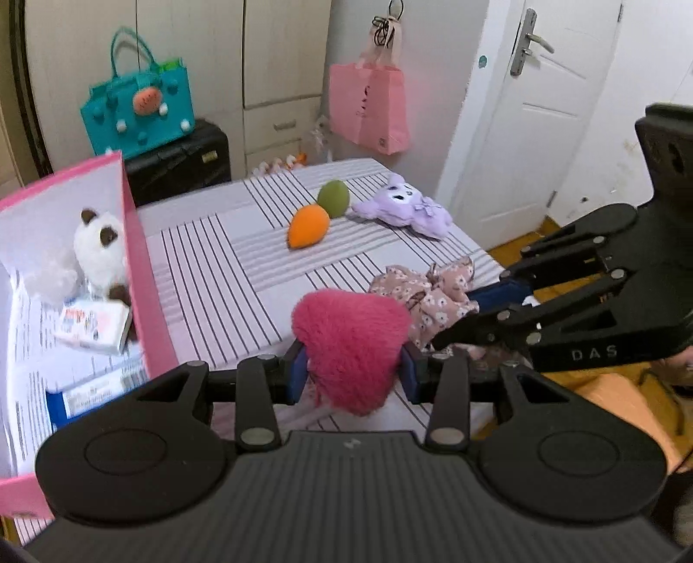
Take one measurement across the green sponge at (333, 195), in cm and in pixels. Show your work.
Real span ≈ 4.0 cm
Opposite edges: (323, 184), (346, 210)
Span in the image = √((346 − 323)² + (210 − 184)²) = 35 px
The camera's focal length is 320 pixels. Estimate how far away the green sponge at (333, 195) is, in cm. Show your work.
Depth = focal length × real span / span in the image = 320 × 4.0 / 35 = 36.6 cm
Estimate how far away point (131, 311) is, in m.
0.23
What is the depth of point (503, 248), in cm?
143.1
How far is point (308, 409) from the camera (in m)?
0.22
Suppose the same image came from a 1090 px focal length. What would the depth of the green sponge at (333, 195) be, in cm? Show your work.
Depth = focal length × real span / span in the image = 1090 × 4.0 / 35 = 124.6 cm
